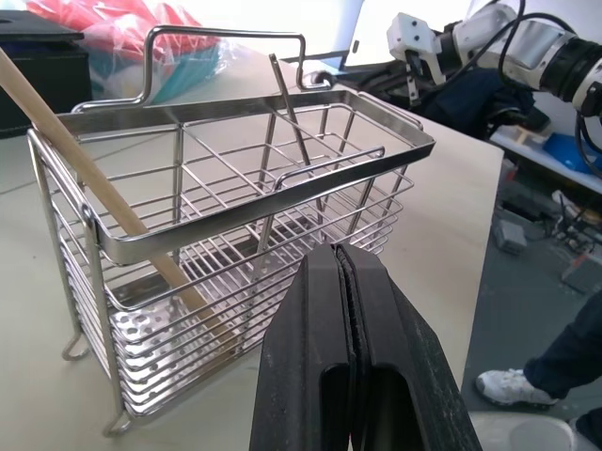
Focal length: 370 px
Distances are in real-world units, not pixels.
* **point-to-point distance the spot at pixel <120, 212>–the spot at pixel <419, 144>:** 18.6 cm
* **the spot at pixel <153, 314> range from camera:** 24.2 cm
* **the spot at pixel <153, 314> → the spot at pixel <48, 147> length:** 13.8 cm
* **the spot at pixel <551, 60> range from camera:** 39.6 cm
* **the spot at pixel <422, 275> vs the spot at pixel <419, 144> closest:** the spot at pixel <419, 144>
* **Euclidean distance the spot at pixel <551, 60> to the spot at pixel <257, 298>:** 40.8 cm
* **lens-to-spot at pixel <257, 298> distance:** 23.1 cm
